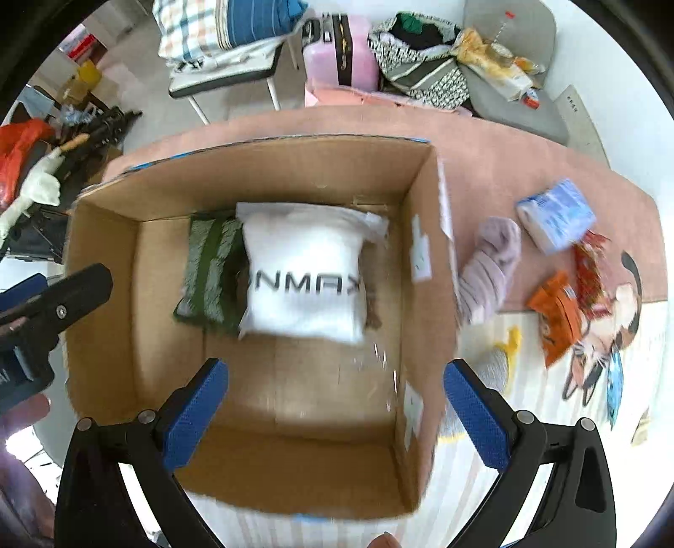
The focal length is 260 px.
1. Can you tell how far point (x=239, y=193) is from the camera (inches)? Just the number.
8.7
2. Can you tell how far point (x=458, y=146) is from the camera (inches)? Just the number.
10.2
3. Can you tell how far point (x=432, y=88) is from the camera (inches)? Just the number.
24.4
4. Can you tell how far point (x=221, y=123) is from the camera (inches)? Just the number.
11.0
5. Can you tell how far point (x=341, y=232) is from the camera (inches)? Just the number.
7.9
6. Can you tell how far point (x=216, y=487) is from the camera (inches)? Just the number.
5.8
